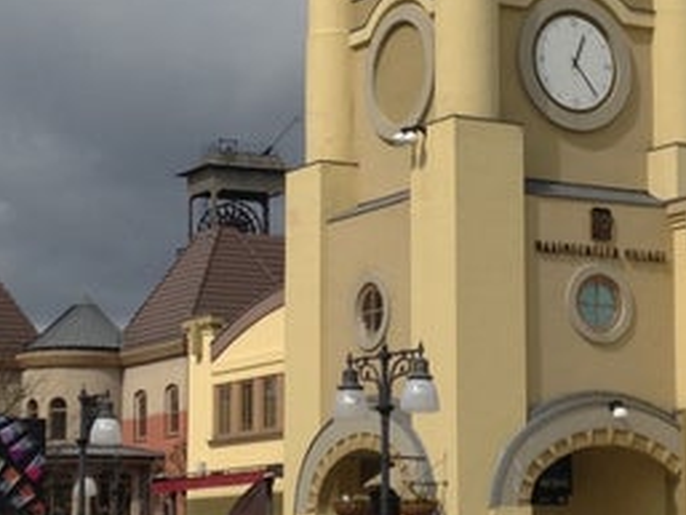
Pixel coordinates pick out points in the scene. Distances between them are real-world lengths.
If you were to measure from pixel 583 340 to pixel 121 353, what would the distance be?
28.5 metres

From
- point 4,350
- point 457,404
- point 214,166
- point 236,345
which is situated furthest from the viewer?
point 214,166

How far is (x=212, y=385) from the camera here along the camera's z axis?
52.1 m

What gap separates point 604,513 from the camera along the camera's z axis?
3623cm

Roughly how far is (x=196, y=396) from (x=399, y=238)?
1882 cm

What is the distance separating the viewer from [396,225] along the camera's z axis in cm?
3527

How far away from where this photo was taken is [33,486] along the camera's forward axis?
30381 mm

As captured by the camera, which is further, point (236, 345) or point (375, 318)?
point (236, 345)

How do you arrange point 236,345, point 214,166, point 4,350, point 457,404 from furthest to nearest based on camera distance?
1. point 214,166
2. point 4,350
3. point 236,345
4. point 457,404

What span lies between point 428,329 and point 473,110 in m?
3.35

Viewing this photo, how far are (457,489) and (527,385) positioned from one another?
6.75 ft

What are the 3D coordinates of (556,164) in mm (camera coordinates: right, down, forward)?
(3323, -1454, 35380)

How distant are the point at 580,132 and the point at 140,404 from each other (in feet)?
87.2

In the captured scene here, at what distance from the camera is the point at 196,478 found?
49.9 m

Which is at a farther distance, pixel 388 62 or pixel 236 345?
pixel 236 345

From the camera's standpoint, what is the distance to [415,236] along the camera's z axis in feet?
112

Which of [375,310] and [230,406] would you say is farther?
[230,406]

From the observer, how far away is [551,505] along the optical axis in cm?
3520

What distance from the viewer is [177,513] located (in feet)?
177

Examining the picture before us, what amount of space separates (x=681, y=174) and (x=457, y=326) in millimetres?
5248

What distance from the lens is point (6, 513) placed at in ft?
99.1

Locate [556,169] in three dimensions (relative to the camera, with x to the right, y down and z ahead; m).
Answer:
(3.32, -1.37, 35.35)

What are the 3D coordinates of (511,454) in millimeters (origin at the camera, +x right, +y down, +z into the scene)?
(2451, 2879, 33160)
